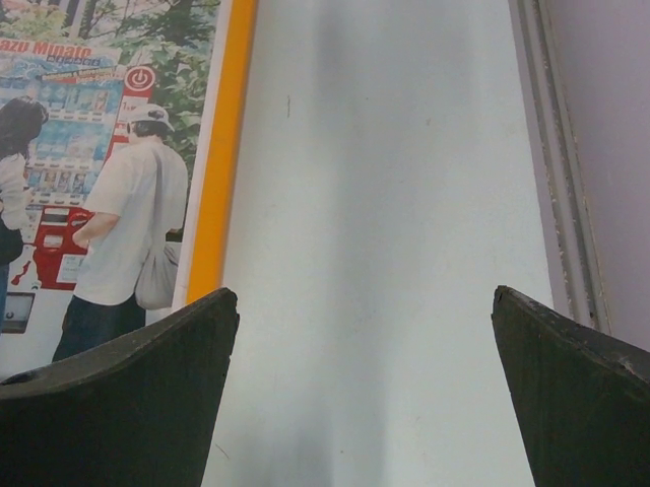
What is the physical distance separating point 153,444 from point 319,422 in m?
0.27

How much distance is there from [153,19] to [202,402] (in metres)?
0.45

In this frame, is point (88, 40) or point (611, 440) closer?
point (611, 440)

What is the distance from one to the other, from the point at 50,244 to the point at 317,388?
0.25 metres

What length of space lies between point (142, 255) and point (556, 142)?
1.399ft

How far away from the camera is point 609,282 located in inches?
16.07

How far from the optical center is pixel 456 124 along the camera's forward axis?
427 millimetres

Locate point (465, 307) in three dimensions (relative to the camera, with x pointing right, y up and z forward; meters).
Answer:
(0.123, -0.056, 0.370)

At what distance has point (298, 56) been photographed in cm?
44.7

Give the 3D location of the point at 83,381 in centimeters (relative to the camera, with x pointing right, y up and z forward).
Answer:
(-3.9, -2.3, 7.4)

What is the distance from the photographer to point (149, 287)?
36.6cm

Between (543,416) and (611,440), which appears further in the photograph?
(543,416)

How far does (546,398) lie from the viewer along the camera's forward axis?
101 millimetres

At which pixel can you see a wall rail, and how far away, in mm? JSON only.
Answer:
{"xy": [561, 183], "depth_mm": 440}

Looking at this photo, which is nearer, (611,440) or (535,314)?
(611,440)

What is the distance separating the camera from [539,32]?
49.0 centimetres

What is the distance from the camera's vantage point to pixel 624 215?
1.281ft

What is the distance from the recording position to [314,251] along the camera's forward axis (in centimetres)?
38.5
